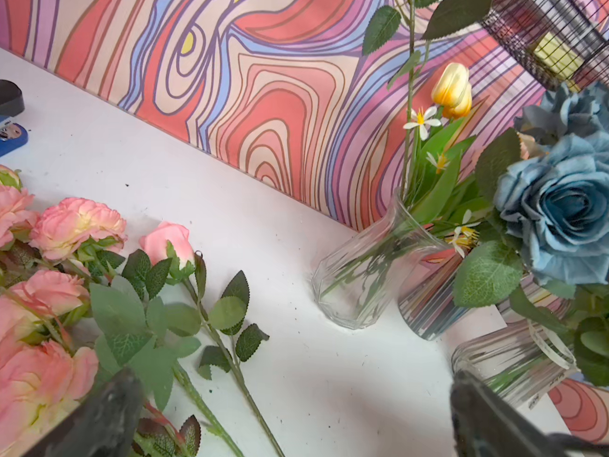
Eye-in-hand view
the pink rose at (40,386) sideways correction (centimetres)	left 14.6
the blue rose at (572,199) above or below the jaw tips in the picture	above
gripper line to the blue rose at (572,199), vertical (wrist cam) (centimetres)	up 0.5
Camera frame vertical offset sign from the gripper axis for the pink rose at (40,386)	down
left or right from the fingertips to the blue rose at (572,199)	right
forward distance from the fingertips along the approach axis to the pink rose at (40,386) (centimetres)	5.8
